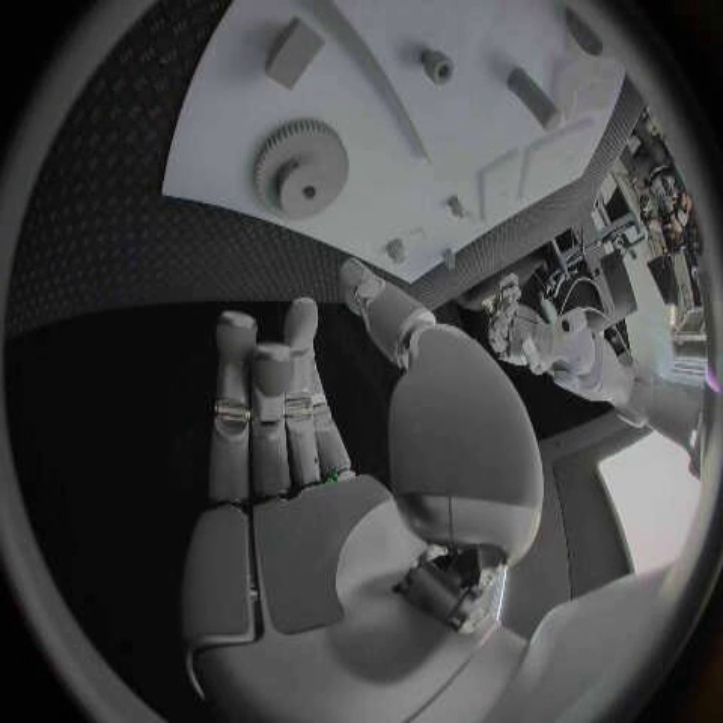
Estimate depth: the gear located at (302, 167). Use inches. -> Approx. 3.6in.
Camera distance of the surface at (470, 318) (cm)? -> Approx. 251.8cm.
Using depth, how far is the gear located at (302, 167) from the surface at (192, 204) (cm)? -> Approx. 7.7cm.
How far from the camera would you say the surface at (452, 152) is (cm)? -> Approx. 12.5cm.
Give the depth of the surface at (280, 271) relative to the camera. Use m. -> Approx. 0.204m.
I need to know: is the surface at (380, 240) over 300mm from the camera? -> No.
